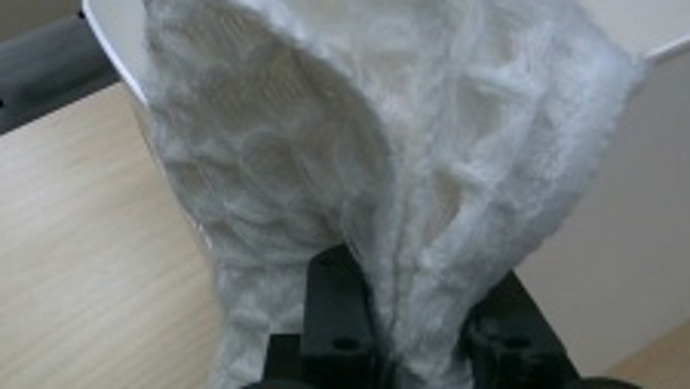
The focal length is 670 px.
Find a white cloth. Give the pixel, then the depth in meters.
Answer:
(375,114), 0.088 meters

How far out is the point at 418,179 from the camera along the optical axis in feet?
0.289

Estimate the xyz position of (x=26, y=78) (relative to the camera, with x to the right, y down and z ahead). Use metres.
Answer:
(-0.994, -0.359, 2.110)

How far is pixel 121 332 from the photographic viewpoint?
0.315m

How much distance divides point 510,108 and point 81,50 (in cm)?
234.5

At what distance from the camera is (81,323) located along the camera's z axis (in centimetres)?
32.4

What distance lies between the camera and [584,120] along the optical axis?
84 mm

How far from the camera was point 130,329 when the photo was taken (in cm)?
31.5

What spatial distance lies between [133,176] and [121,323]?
12.7 centimetres

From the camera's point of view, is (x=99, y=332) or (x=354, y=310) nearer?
(x=354, y=310)

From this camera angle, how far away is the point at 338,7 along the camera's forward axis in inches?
3.63

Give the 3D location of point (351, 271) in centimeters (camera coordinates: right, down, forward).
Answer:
(0.1, 1.1, 9.8)

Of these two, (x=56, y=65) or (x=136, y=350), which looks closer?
(x=136, y=350)

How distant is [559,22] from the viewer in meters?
0.087

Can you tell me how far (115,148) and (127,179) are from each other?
4.2 cm

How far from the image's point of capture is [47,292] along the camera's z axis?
0.346m

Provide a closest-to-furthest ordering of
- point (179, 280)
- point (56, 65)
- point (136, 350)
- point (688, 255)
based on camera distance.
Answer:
point (688, 255)
point (136, 350)
point (179, 280)
point (56, 65)
